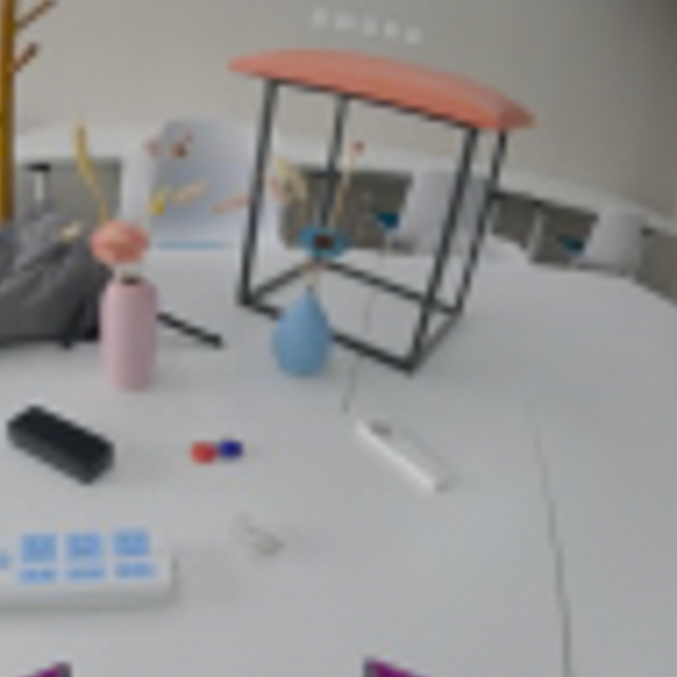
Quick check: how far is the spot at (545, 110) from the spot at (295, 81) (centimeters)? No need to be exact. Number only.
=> 304
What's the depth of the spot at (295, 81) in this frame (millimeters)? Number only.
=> 906
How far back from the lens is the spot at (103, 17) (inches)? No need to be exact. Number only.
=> 97
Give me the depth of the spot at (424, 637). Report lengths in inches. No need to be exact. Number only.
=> 22
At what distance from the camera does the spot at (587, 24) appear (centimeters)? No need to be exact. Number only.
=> 324
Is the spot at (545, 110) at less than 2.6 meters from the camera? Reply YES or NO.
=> NO
